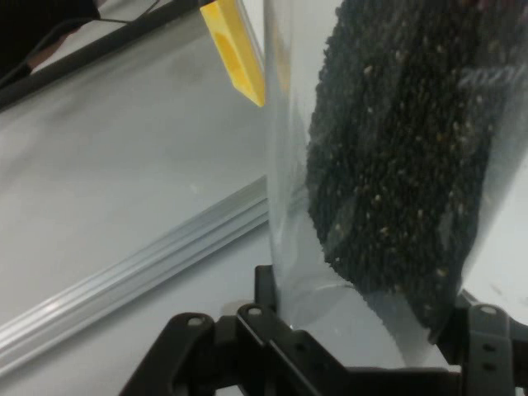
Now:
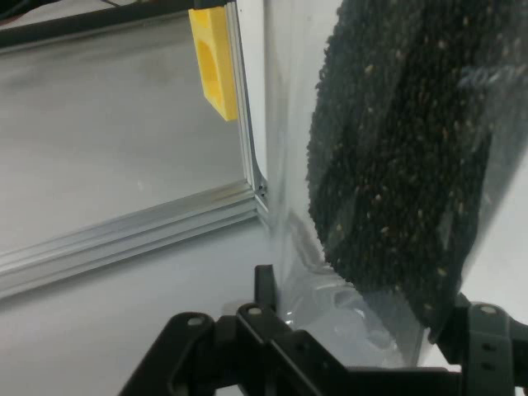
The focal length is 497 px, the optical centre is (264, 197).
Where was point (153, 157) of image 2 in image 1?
[200, 156]
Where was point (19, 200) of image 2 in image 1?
[88, 226]
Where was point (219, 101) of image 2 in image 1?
[248, 88]
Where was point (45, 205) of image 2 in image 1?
[112, 225]
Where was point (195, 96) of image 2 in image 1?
[229, 86]
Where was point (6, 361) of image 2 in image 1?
[106, 382]
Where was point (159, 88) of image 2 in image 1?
[193, 86]
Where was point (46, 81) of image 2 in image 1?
[89, 105]
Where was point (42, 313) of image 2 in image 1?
[129, 330]
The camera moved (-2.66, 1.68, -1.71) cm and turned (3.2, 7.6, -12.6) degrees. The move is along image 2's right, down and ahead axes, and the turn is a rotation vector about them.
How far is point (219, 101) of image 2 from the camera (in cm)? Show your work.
In image 1: (248, 88)
Lens distortion: small
With the camera's turn undone = (248, 88) rotated by (-3.2, -7.6, 12.6) degrees = (204, 108)
Parallax in x = 204 - 219 = -15 px
Pixels from centre = 204 - 264 = -60 px
Depth = (focal length * move right - pixels from centre * move ahead) / parallax = (497 * (-2.66) - (-60) * (-1.71)) / (-15) = (-1322.02 - 102.6) / (-15) = -1424.62 / (-15) = 95.0 cm
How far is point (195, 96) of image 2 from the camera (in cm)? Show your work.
In image 1: (229, 86)
Lens distortion: small
With the camera's turn undone = (229, 86) rotated by (-3.2, -7.6, 12.6) degrees = (185, 101)
Parallax in x = 185 - 195 = -10 px
Pixels from centre = 185 - 264 = -79 px
Depth = (focal length * move right - pixels from centre * move ahead) / parallax = (497 * (-2.66) - (-79) * (-1.71)) / (-10) = (-1322.02 - 135.09) / (-10) = -1457.11 / (-10) = 145.7 cm
